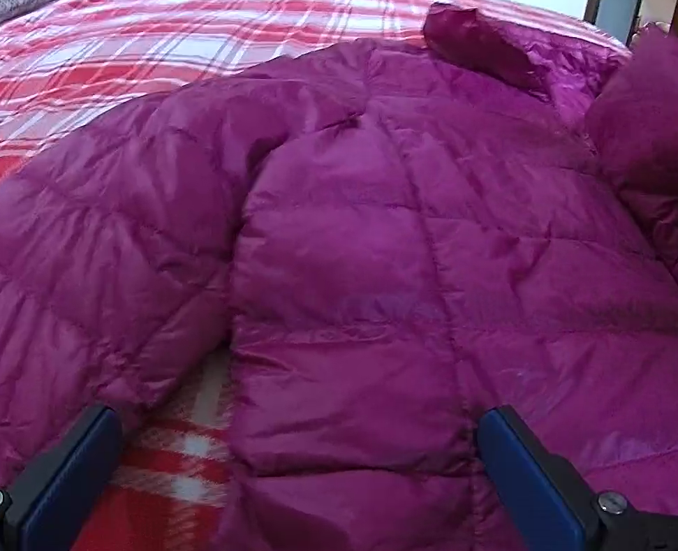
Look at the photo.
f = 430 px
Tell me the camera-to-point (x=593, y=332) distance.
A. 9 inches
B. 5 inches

B. 5 inches

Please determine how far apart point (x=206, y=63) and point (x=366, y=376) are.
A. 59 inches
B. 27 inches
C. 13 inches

C. 13 inches

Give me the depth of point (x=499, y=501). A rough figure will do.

4 inches

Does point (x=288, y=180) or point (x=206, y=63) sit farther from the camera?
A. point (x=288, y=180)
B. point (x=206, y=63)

B. point (x=206, y=63)

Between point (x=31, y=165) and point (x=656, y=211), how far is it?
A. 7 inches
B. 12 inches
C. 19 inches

B. 12 inches

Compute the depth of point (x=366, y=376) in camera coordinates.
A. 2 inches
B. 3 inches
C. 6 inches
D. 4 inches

D. 4 inches

